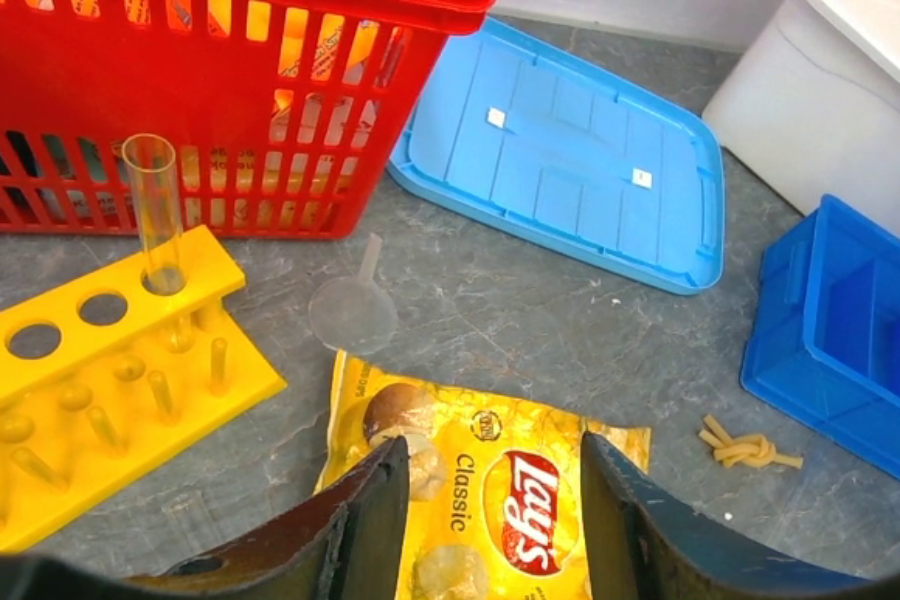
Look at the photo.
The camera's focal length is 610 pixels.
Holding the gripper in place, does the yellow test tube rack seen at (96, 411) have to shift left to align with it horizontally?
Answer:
no
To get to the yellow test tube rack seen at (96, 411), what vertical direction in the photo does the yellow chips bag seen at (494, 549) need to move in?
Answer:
up
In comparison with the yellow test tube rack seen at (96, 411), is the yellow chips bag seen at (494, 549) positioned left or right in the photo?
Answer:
right
